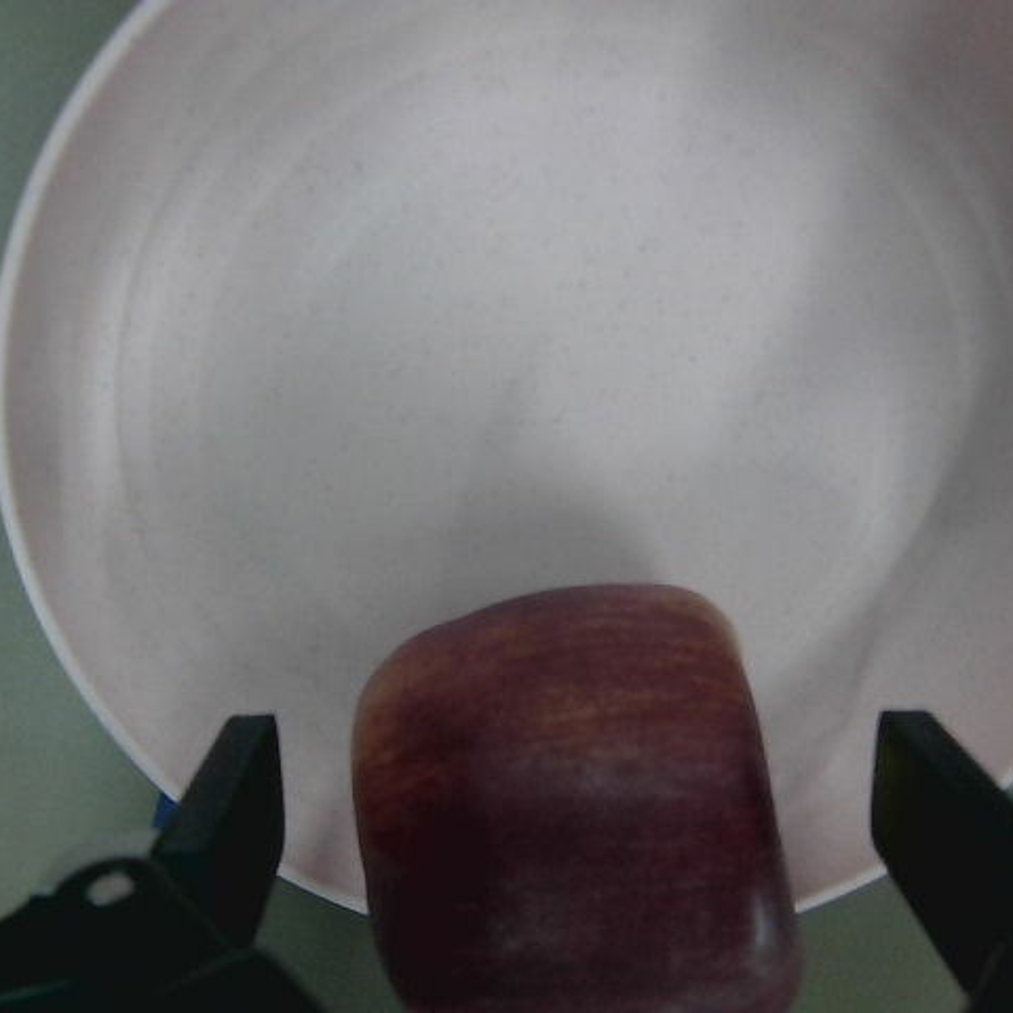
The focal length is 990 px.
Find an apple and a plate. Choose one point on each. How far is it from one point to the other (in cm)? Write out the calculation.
Apple: at (572, 843), depth ≈ 13.0 cm
Plate: at (416, 311), depth ≈ 17.7 cm
Difference in the image plane ≈ 8.3 cm
Depth difference = 17.7 − 13.0 = 4.7 cm
Straight-line distance = √(difference in the image plane² + depth difference²) = √(8.3² + 4.7²) = 9.5 cm
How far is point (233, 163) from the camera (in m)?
0.164
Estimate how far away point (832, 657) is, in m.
0.197
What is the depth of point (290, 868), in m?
0.183
